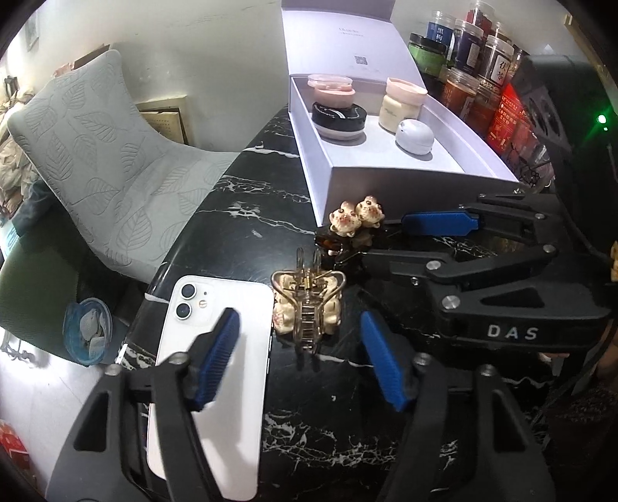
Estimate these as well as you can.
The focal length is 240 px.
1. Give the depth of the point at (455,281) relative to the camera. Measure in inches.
3.3 in
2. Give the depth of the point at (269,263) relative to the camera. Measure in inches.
6.7 in
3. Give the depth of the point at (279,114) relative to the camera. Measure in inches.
12.2 in
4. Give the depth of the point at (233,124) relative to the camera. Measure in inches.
26.5 in
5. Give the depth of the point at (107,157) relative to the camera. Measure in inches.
18.1 in
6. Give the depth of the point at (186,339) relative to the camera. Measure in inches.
5.0 in
